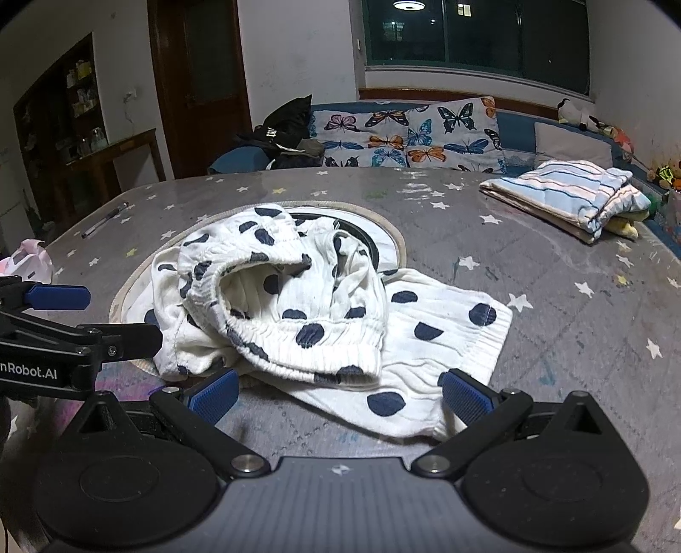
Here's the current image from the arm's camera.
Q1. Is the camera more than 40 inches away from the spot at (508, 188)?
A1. no

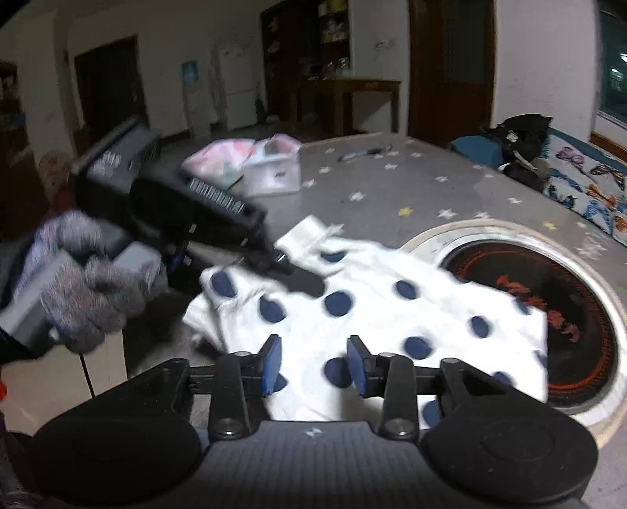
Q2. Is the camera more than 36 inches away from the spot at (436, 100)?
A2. yes

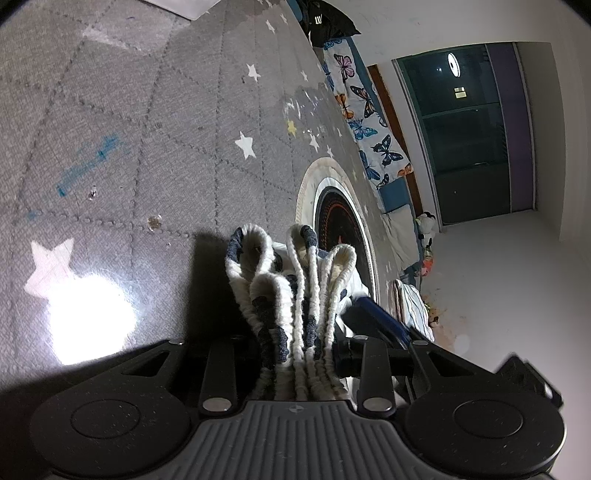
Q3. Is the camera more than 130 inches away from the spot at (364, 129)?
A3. no

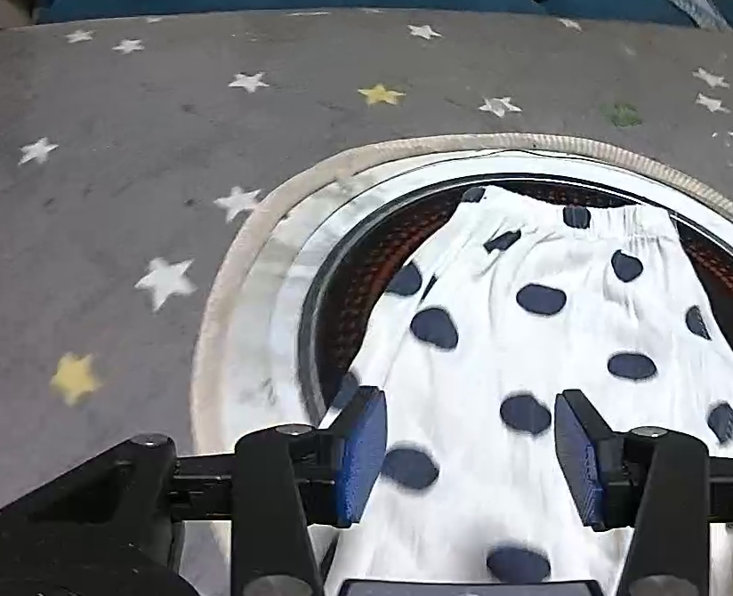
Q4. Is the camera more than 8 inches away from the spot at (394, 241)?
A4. yes

